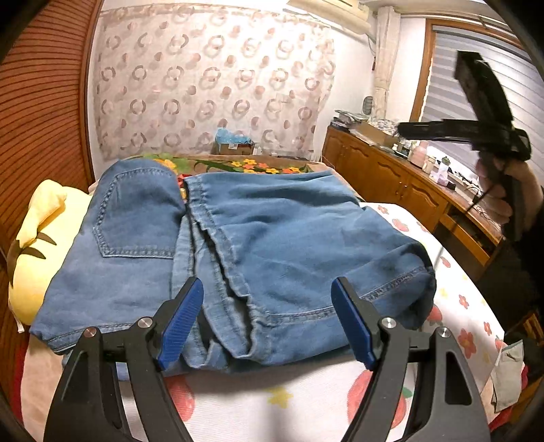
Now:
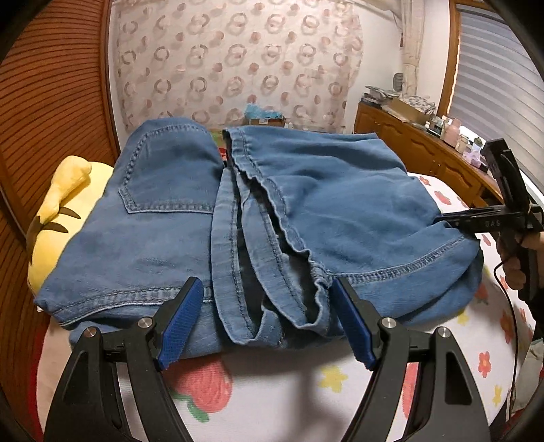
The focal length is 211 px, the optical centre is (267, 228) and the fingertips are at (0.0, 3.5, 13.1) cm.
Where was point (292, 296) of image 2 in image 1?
[235, 332]
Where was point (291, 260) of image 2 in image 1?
[236, 303]
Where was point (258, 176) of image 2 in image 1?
[211, 227]
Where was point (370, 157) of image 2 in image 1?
[321, 196]
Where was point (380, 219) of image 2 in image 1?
[326, 258]
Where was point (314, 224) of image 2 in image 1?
[260, 268]
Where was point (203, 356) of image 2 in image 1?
[170, 376]
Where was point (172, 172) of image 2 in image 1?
[140, 216]
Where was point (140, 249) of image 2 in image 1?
[115, 290]
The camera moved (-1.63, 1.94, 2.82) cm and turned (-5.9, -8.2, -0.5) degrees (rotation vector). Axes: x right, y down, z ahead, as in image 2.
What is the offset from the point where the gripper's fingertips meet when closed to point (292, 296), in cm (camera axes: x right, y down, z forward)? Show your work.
Same point in image 1: (235, 332)
Lens distortion: too large to triangulate
Depth ≈ 10.5 cm
Right of the camera = (x - centre x) · depth / focal length = (292 - 267) · 10.5 / 211 = 1.2 cm
Down from the camera = (y - centre y) · depth / focal length = (296 - 228) · 10.5 / 211 = 3.4 cm
From the fingertips = (right, down, depth) - fingertips = (1.2, 3.4, 10.5) - (0.0, 3.5, 13.1) = (1.2, -0.1, -2.6) cm
Would the fingertips close on that exact spot? yes
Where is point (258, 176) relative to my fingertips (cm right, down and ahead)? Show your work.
Same point in image 1: (211, 227)
Lens distortion: small
Without the rotation = (211, 227) rotated by (5.9, 8.2, 0.5) degrees = (242, 205)
Parallax in y = 205 - 176 = 29 px
Pixels from centre = 205 - 228 = -23 px
Depth = (focal length · move down - pixels from centre · move ahead) / parallax = (211 · 1.94 - (-23) · 2.82) / 29 = (409.34 - (-64.86)) / 29 = 474.2 / 29 = 16.4 cm
Right of the camera = (x - centre x) · depth / focal length = (258 - 267) · 16.4 / 211 = -0.7 cm
Down from the camera = (y - centre y) · depth / focal length = (176 - 228) · 16.4 / 211 = -4.0 cm
From the fingertips = (right, down, depth) - fingertips = (-0.7, -4.0, 16.4) - (0.0, 3.5, 13.1) = (-0.7, -7.5, 3.3) cm
Would the fingertips close on that exact spot? no
